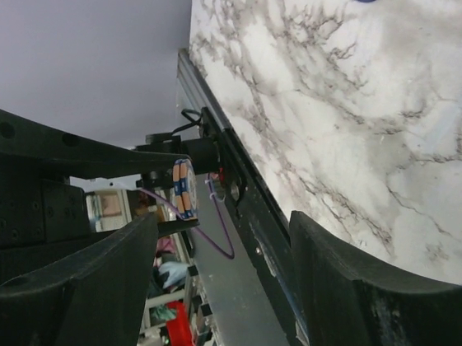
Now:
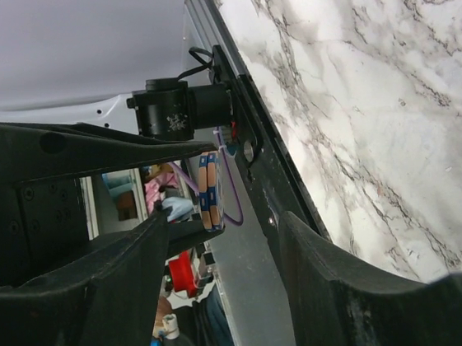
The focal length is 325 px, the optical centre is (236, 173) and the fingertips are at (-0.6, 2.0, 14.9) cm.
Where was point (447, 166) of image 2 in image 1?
[370, 166]
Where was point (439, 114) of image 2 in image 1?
[359, 130]
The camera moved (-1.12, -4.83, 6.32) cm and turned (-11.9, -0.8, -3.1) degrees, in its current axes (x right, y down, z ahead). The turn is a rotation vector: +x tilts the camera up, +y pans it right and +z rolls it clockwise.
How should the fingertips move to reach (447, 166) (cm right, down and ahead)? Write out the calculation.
Same point in image 1: (370, 166)
Lens distortion: small
Without the rotation = (370, 166) rotated by (11.9, 0.8, 3.1) degrees = (381, 105)
Shift in x = 381 - 447 = -66 px
Pixels from centre = 381 - 236 = 145 px
Depth = (focal length * move right - pixels from centre * move ahead) / shift = (325 * (-1.12) - 145 * 6.32) / (-66) = (-364 - 916.4) / (-66) = -1280.4 / (-66) = 19.4 cm
Right of the camera ~ 12.8 cm
Down from the camera ~ -0.4 cm
From the fingertips = (right, down, depth) - fingertips = (12.8, -0.4, 19.4) - (-0.6, 2.0, 14.9) = (13.4, -2.4, 4.5) cm
Is that point where the fingertips would close? no
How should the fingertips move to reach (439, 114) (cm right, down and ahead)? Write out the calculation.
Same point in image 1: (359, 130)
Lens distortion: small
Without the rotation = (359, 130) rotated by (11.9, 0.8, 3.1) degrees = (375, 65)
Shift in x = 375 - 439 = -64 px
Pixels from centre = 375 - 236 = 139 px
Depth = (focal length * move right - pixels from centre * move ahead) / shift = (325 * (-1.12) - 139 * 6.32) / (-64) = (-364 - 878.48) / (-64) = -1242.48 / (-64) = 19.4 cm
Right of the camera ~ 12.3 cm
Down from the camera ~ -3.5 cm
From the fingertips = (right, down, depth) - fingertips = (12.3, -3.5, 19.4) - (-0.6, 2.0, 14.9) = (12.9, -5.5, 4.5) cm
Is that point where the fingertips would close? no
